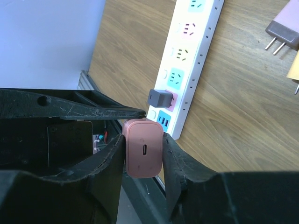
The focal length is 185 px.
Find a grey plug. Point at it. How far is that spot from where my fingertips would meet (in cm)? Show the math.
Where the fingertips would meet: pixel (143, 137), depth ≈ 14.9 cm
Grey plug: pixel (160, 98), depth ≈ 31.6 cm
Forward = object depth − fingertip depth = 31.6 − 14.9 = 16.7 cm
Right of the fingertips ≈ 2.2 cm
Down from the fingertips ≈ -4.5 cm
Distance = √(forward² + right² + down²) = √(16.7² + 2.2² + (-4.5)²) = 17.4 cm
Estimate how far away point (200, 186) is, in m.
0.044
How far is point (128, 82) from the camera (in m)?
0.498
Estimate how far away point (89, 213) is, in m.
0.066
